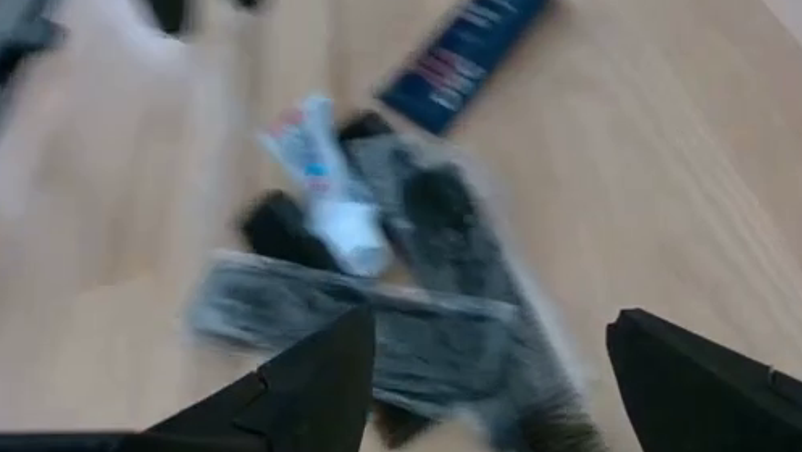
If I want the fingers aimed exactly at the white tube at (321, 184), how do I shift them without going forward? 5.7cm left and 0.3cm up.
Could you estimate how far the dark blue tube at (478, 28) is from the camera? 23.2cm.
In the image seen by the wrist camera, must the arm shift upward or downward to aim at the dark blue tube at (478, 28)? Up.
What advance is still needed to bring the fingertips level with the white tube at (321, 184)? 10.4cm.
